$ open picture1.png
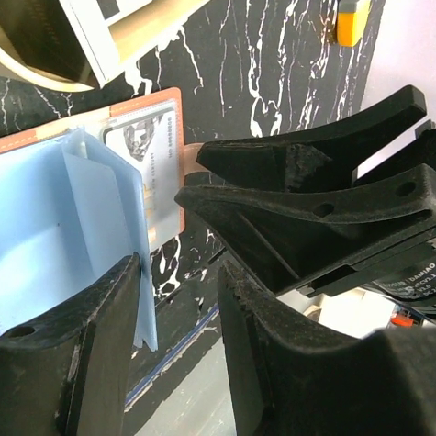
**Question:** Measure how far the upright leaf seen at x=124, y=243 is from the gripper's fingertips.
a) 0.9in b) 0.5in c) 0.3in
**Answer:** a

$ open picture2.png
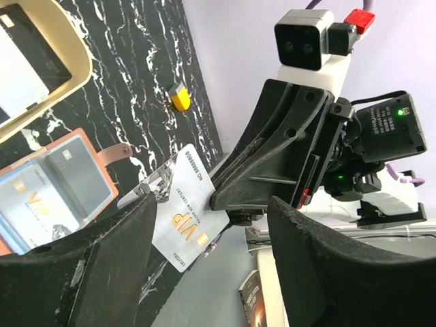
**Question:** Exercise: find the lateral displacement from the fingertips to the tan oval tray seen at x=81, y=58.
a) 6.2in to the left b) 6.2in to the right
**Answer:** a

